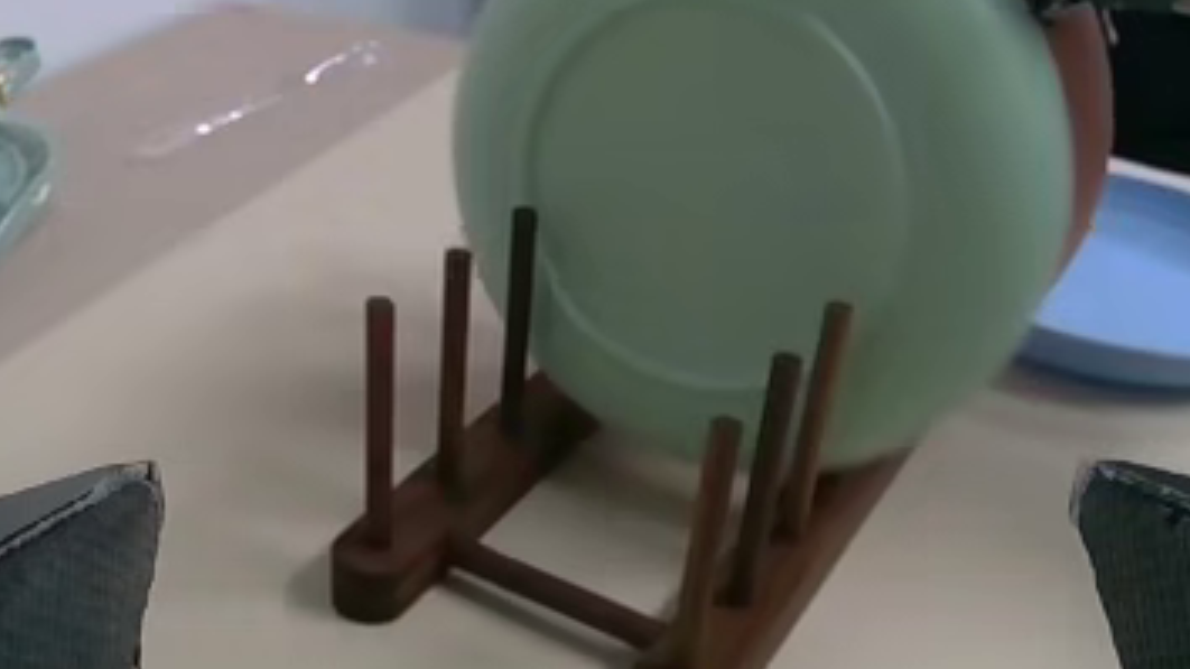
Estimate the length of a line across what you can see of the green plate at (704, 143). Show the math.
Physical size ≈ 17.6 cm
Edge pixels: (455, 123), (1071, 174)
Apparent size = √((1071 - 455)² + (174 - 123)²) = 618 px
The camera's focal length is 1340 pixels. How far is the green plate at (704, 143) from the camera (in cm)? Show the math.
Depth = focal length × physical size / apparent size = 1340 × 17.6 / 618 = 38.2 cm
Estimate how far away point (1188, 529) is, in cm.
8.7
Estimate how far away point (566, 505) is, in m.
0.429
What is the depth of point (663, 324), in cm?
39.7
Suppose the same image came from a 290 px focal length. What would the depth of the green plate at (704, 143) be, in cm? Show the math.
Depth = focal length × physical size / apparent size = 290 × 17.6 / 618 = 8.3 cm
